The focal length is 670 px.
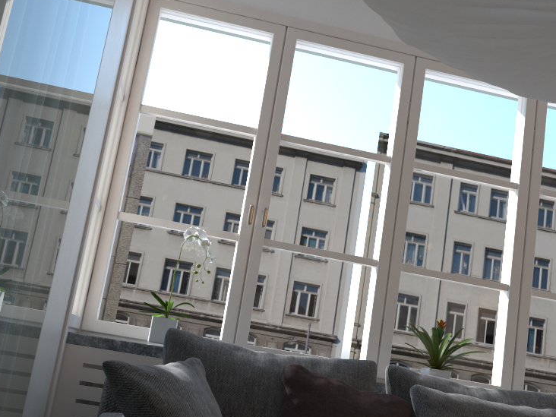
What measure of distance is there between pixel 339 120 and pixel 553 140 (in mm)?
8664

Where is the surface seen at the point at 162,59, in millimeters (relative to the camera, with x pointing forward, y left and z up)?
(30502, 5188, 6696)

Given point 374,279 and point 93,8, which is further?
point 374,279

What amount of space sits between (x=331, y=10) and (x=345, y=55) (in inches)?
1385

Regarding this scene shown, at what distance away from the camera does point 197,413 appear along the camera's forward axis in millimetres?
1989

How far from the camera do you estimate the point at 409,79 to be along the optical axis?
3.48 metres

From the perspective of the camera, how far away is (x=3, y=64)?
118 cm

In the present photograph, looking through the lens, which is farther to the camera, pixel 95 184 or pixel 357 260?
pixel 357 260

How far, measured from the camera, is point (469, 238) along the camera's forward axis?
52350mm

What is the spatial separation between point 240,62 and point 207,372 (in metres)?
28.7

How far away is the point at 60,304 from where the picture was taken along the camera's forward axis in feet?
7.58

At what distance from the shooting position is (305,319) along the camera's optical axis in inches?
2235

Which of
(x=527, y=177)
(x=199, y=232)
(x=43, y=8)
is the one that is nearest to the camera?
(x=43, y=8)

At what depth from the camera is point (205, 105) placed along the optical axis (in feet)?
99.8

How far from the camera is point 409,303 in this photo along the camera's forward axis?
173 feet

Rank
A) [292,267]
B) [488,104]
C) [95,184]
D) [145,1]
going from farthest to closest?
[292,267], [488,104], [145,1], [95,184]

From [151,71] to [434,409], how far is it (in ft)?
97.4

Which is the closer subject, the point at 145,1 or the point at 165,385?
the point at 165,385

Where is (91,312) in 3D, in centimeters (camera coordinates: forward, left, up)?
(297, 83, -46)

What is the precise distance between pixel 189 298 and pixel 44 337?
5769cm

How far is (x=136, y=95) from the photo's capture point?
3208 mm

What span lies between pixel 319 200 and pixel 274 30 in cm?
5548

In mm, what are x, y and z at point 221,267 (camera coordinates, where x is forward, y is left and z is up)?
(59151, 5005, -5244)
